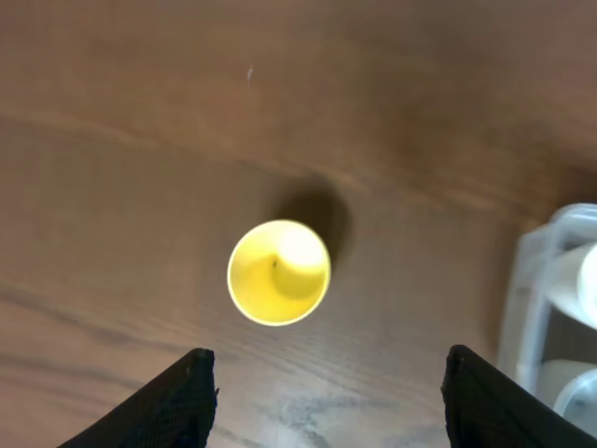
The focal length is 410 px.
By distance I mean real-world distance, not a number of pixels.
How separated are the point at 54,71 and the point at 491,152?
468 mm

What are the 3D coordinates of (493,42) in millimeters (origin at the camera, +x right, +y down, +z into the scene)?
(186, -173, 375)

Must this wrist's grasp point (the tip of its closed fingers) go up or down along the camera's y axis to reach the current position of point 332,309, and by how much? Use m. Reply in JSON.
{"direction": "down", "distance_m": 0.045}

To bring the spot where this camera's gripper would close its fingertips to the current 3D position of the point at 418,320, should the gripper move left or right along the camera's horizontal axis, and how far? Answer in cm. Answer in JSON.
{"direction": "right", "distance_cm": 10.4}

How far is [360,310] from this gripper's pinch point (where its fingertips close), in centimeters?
28.1

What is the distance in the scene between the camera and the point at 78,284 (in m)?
0.420

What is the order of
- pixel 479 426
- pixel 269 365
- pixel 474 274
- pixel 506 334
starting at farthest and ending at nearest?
1. pixel 269 365
2. pixel 474 274
3. pixel 506 334
4. pixel 479 426

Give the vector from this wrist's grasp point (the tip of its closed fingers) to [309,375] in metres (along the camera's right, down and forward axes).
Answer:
(0.006, 0.104, 0.274)

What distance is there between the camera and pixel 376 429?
0.353 m

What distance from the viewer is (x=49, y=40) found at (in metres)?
0.463

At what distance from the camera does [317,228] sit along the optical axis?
383 mm

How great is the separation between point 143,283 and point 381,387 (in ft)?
0.815

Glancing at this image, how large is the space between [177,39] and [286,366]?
35.3 cm

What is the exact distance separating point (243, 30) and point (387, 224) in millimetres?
250

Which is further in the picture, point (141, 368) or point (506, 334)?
point (141, 368)

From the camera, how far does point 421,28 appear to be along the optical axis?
1.276ft

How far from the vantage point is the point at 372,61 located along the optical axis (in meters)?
0.394

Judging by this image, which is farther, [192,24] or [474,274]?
[192,24]

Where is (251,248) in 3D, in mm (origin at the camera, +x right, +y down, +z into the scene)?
(-37, 20, 328)

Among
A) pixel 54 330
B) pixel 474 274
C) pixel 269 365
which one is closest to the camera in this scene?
pixel 474 274

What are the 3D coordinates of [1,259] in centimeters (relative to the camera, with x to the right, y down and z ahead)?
(-31.1, 3.7, 43.9)

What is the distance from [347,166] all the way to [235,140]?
11.6 centimetres

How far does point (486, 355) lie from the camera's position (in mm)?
343

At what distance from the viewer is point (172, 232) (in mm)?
409

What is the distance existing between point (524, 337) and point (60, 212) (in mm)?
443

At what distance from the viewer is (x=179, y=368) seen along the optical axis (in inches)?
3.20
